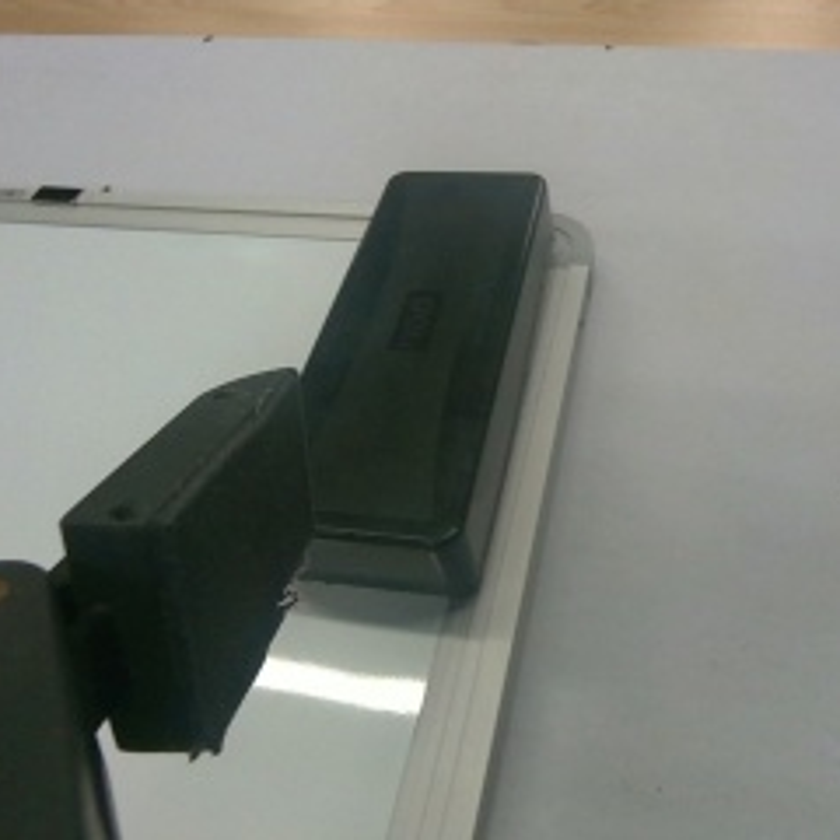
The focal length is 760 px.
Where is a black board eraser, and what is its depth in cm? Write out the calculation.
Location: (418, 358)
Edges: (311, 357), (521, 396)
Apparent span = √((521 − 311)² + (396 − 357)²) = 214 px
Real span ≈ 5.3 cm
Depth = focal length × real span / apparent span = 760 × 5.3 / 214 = 18.8 cm
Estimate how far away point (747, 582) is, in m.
0.184
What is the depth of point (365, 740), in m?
0.164
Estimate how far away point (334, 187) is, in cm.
29.7
